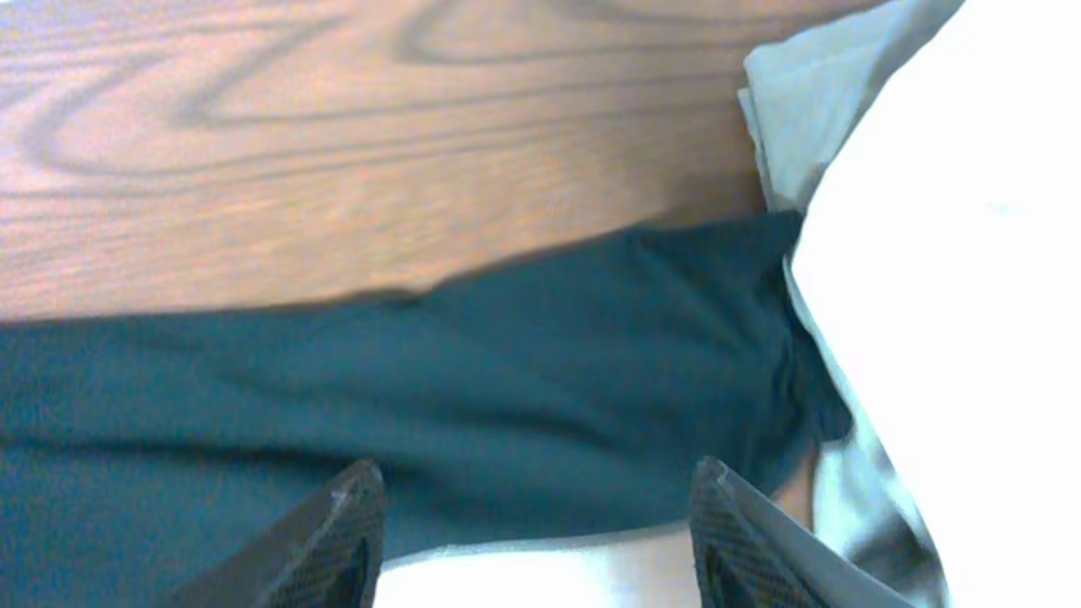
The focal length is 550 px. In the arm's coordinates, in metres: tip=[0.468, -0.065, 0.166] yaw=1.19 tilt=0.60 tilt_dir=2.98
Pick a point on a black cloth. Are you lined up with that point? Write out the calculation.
Black cloth: pixel (534, 389)
Going straight down, the gripper lands at: (590, 430)
Offset right in the picture ≈ -0.027 m
Offset up in the picture ≈ 0.019 m
Picture right, in the arm's axes = (cos(yaw), sin(yaw)) = (cos(1.19), sin(1.19)) = (0.372, 0.928)
Picture up, in the arm's axes = (-sin(yaw), cos(yaw)) = (-0.928, 0.372)
Move = offset right × picture right + offset up × picture up = -0.027 × (0.372, 0.928) + 0.019 × (-0.928, 0.372) = (-0.028, -0.018) m
Target = tip + move = (0.468, -0.065) + (-0.028, -0.018) = (0.440, -0.083) m
Length of the move = √((-0.028)² + (-0.018)²) = 0.033 m
Lined up (within 0.02 m)? 0.033 ≥ 0.02, so no
